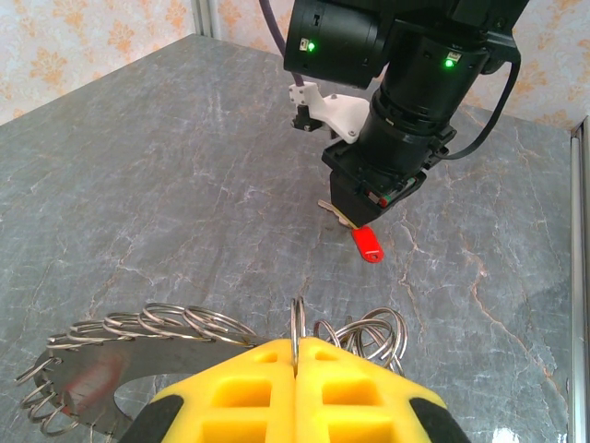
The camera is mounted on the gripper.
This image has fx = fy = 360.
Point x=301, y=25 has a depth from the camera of 215mm.
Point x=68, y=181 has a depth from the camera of 420mm.
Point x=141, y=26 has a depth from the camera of 654mm.
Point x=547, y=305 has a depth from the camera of 325mm.
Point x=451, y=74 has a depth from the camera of 218mm.
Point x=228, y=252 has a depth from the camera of 356mm.
